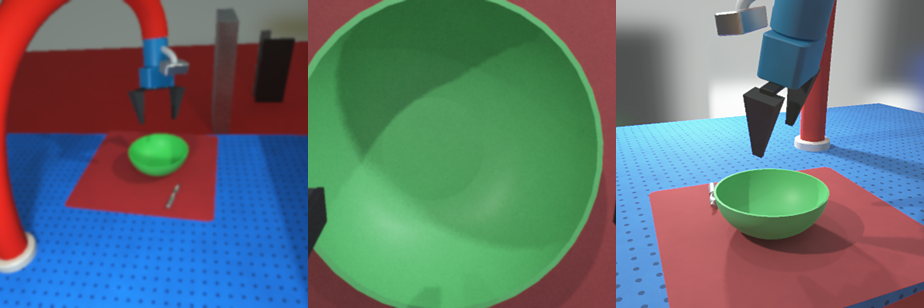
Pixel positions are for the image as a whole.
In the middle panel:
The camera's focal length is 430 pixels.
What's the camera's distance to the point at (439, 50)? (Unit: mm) 247 millimetres
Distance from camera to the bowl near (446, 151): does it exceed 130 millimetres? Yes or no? Yes
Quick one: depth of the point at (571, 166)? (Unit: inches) 9.7 inches
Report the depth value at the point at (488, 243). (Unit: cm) 25.6 centimetres
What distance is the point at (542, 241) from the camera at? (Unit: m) 0.243 metres
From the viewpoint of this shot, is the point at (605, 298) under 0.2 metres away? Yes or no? No
